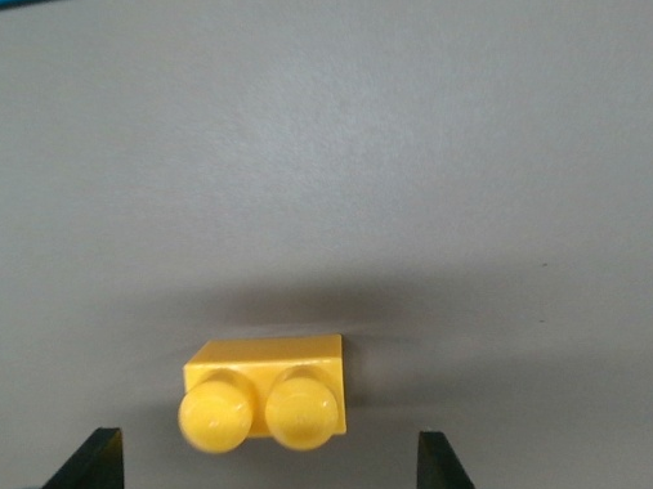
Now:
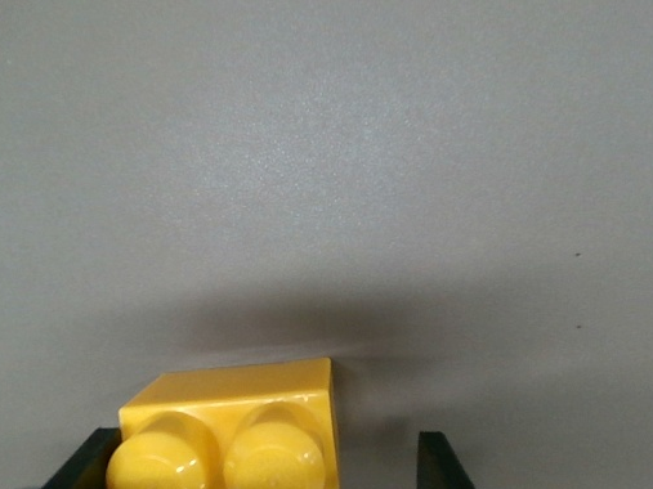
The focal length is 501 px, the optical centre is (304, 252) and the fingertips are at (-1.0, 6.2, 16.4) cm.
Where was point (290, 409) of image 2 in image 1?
[313, 370]
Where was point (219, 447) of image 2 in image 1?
[260, 395]
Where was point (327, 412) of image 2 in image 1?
[340, 373]
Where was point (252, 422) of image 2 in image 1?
[285, 378]
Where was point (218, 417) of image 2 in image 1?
[259, 374]
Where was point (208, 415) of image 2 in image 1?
[251, 372]
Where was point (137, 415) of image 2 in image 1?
[198, 370]
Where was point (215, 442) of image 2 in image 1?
[257, 391]
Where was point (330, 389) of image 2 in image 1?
[342, 357]
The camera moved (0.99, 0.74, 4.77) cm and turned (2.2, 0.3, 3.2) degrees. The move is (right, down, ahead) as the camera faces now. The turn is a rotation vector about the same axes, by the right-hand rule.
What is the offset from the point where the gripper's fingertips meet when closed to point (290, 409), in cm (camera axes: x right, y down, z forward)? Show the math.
In image 1: (313, 370)
Lens distortion: small
With the camera's turn undone = (313, 370) rotated by (-2.2, -0.3, -3.2) degrees = (318, 390)
Disparity in x = 318 - 290 = 28 px
Pixels from centre = 318 - 304 = 14 px
Depth = (focal length * move right - pixels from centre * move ahead) / disparity = (501 * 0.99 - 14 * 4.77) / 28 = (495.99 - 66.78) / 28 = 429.21 / 28 = 15.3 cm
Right of the camera = (x - centre x) * depth / focal length = (290 - 304) * 15.3 / 501 = -0.4 cm
Down from the camera = (y - centre y) * depth / focal length = (409 - 252) * 15.3 / 501 = 4.8 cm
From the fingertips = (right, down, depth) - fingertips = (-0.4, 4.8, 15.3) - (-1.0, 6.2, 16.4) = (0.6, -1.4, -1.1) cm
Between the fingers? maybe
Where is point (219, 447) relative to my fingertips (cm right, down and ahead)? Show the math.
In image 1: (260, 395)
Lens distortion: small
With the camera's turn undone = (260, 395) rotated by (-2.2, -0.3, -3.2) degrees = (266, 418)
Disparity in x = 266 - 219 = 47 px
Pixels from centre = 266 - 304 = -38 px
Depth = (focal length * move right - pixels from centre * move ahead) / disparity = (501 * 0.99 - (-38) * 4.77) / 47 = (495.99 - (-181.26)) / 47 = 677.25 / 47 = 14.4 cm
Right of the camera = (x - centre x) * depth / focal length = (219 - 304) * 14.4 / 501 = -2.4 cm
Down from the camera = (y - centre y) * depth / focal length = (447 - 252) * 14.4 / 501 = 5.6 cm
From the fingertips = (right, down, depth) - fingertips = (-2.4, 5.6, 14.4) - (-1.0, 6.2, 16.4) = (-1.4, -0.6, -2.0) cm
Between the fingers? yes
